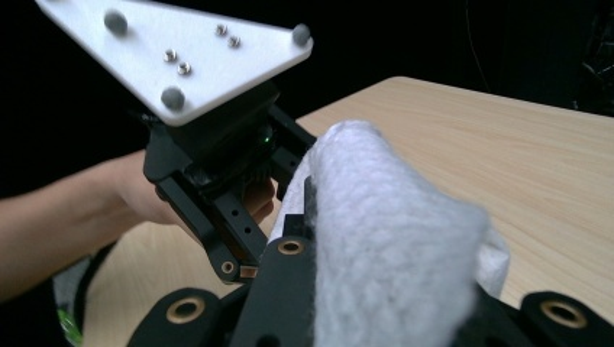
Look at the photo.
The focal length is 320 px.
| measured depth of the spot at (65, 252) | 23.7 centimeters |
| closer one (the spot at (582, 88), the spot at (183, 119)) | the spot at (183, 119) |
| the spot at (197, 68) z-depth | 10.1 centimeters |
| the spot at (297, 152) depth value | 16.9 centimeters |
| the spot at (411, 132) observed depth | 44.5 centimeters |
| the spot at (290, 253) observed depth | 7.2 centimeters |
